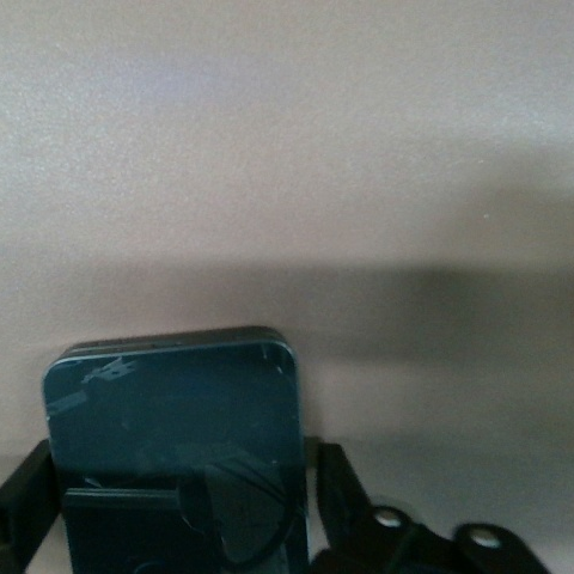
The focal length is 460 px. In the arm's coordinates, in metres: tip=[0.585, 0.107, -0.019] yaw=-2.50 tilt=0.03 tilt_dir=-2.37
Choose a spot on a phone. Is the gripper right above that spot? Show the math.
Phone: at (176, 429)
Spot straight below the gripper: (195, 457)
Gap right in the image ~ -0.004 m
Gap up in the image ~ 0.022 m
Image right, in the arm's axes = (cos(yaw), sin(yaw)) = (cos(-2.50), sin(-2.50)) = (-0.801, -0.598)
Image up, in the arm's axes = (-sin(yaw), cos(yaw)) = (0.598, -0.801)
Move = gap right * image right + gap up * image up = -0.004 * (-0.801, -0.598) + 0.022 * (0.598, -0.801) = (0.016, -0.015) m
Target = tip + move = (0.585, 0.107) + (0.016, -0.015) = (0.601, 0.092) m
Distance to move = sqrt(0.016**2 + (-0.015)**2) = 0.022 m
Lined up (within 0.02 m)? 0.022 >= 0.02, so no
